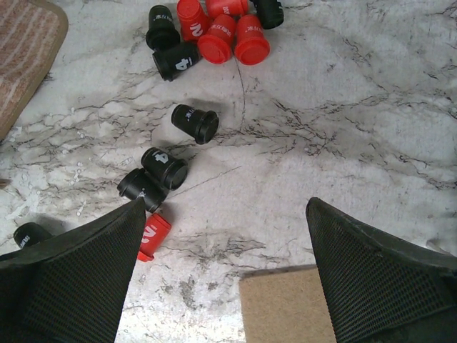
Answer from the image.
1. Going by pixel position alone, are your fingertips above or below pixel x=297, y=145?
Below.
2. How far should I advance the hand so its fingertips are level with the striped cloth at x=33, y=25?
~0.263 meters.
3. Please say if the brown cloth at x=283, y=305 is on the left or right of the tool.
Right.
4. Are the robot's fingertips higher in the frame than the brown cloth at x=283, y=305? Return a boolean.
True.
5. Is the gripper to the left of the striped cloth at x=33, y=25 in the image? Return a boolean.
False
